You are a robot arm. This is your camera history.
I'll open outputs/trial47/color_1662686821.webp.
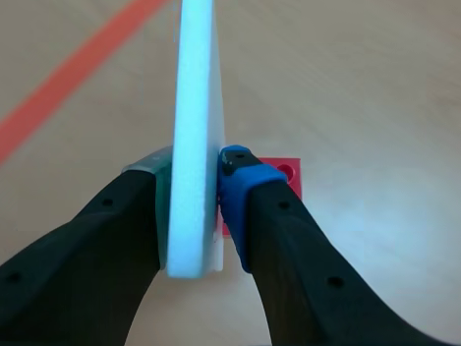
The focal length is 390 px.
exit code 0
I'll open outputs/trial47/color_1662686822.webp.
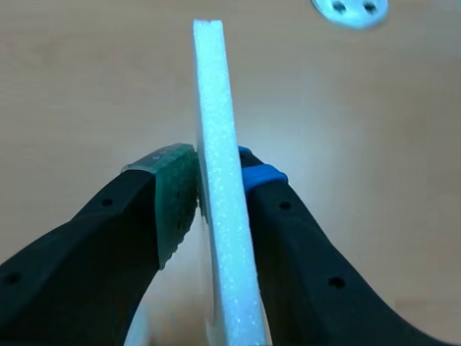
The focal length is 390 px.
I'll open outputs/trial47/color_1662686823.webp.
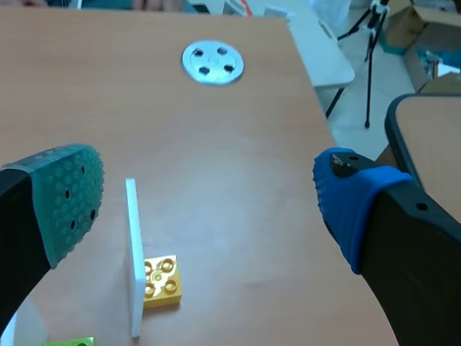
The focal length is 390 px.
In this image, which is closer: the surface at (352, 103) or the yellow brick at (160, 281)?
The yellow brick at (160, 281)
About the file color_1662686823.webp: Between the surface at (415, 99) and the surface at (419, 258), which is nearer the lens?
The surface at (419, 258)
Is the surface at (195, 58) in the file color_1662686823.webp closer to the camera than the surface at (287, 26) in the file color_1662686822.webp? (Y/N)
N
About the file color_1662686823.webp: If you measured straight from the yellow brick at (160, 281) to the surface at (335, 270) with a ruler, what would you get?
0.148 m
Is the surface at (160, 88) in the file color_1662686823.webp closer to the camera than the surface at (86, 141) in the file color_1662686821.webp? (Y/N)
N
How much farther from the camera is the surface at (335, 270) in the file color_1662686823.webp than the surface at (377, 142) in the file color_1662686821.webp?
0.081 m
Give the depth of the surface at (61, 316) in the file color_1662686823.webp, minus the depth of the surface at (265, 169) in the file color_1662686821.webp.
0.176 m
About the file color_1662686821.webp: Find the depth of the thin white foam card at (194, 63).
0.095 m
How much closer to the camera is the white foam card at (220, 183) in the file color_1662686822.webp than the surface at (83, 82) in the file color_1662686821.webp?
0.170 m
